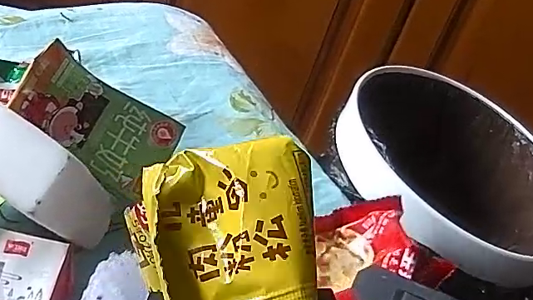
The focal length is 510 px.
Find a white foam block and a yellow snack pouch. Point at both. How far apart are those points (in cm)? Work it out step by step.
White foam block: pixel (34, 172), depth ≈ 17.8 cm
Yellow snack pouch: pixel (234, 247), depth ≈ 10.2 cm
Offset across the image ≈ 7.5 cm
Depth offset = 17.8 - 10.2 = 7.6 cm
Straight-line distance = √(offset across the image² + depth offset²) = √(7.5² + 7.6²) = 10.7 cm
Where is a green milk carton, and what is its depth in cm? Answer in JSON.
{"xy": [92, 122], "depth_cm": 24.7}
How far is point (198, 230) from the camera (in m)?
0.102
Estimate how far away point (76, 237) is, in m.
0.217
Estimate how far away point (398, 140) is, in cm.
43.8
